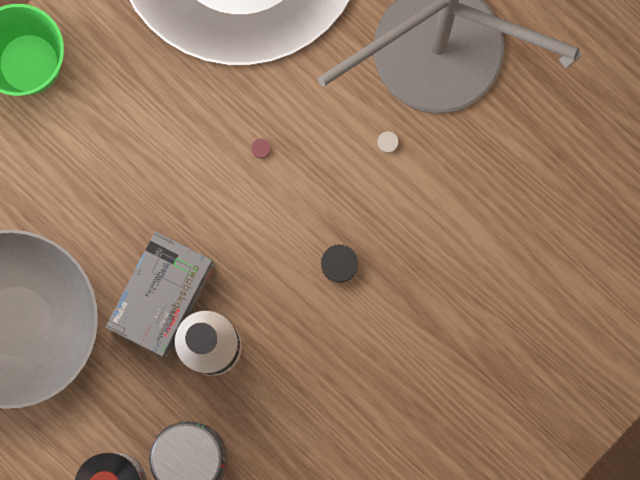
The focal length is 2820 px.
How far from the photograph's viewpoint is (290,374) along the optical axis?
9.460 feet

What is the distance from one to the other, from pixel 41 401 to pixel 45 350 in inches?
3.32

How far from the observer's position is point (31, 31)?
2891 mm

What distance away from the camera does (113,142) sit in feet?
9.520

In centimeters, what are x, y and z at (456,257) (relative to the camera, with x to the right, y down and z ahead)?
(14.0, 1.8, 289.1)

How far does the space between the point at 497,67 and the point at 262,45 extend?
242 mm

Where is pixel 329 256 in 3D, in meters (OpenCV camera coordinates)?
(0.010, 0.017, 2.863)

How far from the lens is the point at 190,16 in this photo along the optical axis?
2900mm

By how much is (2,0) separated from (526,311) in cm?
98.6

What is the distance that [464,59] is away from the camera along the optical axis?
9.484 feet

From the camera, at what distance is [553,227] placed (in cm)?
289.2

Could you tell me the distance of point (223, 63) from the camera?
2886 millimetres

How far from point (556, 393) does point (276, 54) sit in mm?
449

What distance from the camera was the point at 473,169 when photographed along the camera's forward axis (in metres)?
2.897
